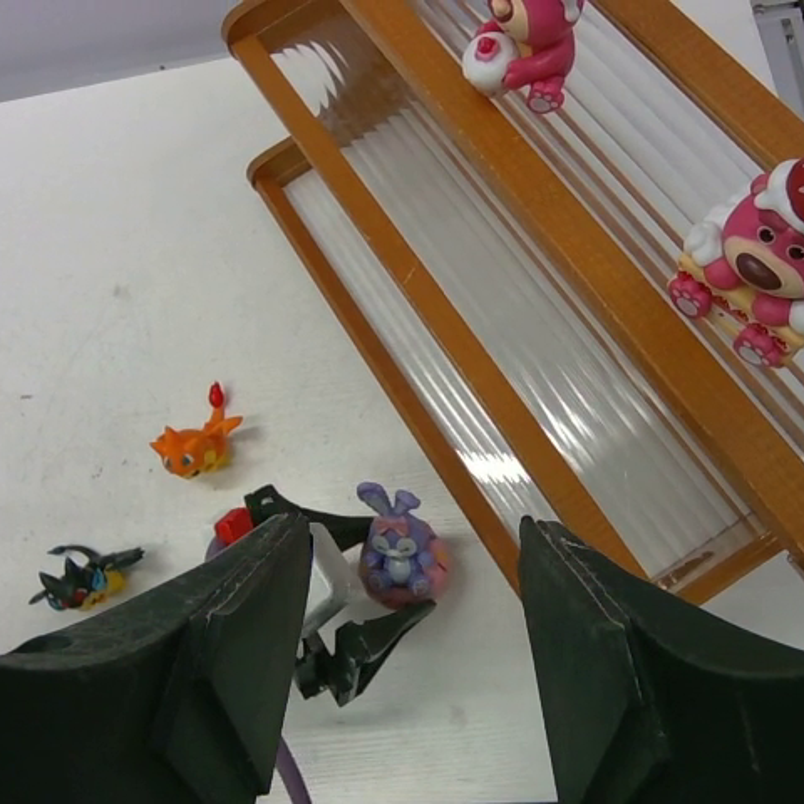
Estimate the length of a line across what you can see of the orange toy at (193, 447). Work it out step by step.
Physical size ~ 6.3 cm
Edges: (169, 470), (227, 417)
Size in the image = sqrt((227 - 169)**2 + (470 - 417)**2) = 79 px
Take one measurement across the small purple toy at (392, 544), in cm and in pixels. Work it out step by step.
Physical size ~ 5.1 cm
Edges: (363, 545), (440, 543)
Size in the image = sqrt((440 - 363)**2 + (545 - 543)**2) = 77 px
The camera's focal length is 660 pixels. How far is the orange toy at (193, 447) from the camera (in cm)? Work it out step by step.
Distance from the camera = focal length * physical size / size in the image = 660 * 6.3 / 79 = 52.6 cm
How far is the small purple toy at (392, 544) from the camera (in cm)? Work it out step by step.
Distance from the camera = focal length * physical size / size in the image = 660 * 5.1 / 77 = 43.7 cm
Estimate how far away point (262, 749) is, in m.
0.10
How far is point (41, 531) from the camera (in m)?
0.56
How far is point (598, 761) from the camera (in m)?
0.07
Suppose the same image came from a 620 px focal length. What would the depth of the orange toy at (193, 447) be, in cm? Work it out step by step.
Distance from the camera = focal length * physical size / size in the image = 620 * 6.3 / 79 = 49.4 cm
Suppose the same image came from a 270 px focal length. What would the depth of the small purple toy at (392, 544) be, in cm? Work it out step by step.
Distance from the camera = focal length * physical size / size in the image = 270 * 5.1 / 77 = 17.9 cm
